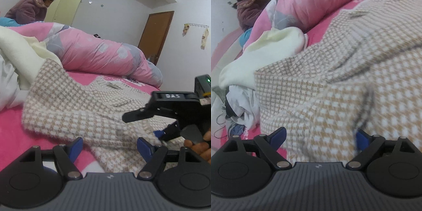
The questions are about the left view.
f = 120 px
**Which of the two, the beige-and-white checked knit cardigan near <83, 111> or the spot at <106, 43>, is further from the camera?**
The spot at <106, 43> is more distant.

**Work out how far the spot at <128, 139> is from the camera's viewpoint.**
Somewhere near 0.216 m.

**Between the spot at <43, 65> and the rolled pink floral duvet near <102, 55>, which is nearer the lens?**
The spot at <43, 65> is closest.

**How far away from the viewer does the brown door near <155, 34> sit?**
2.125 m from the camera.

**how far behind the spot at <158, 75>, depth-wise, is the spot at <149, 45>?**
Around 1.201 m deeper.

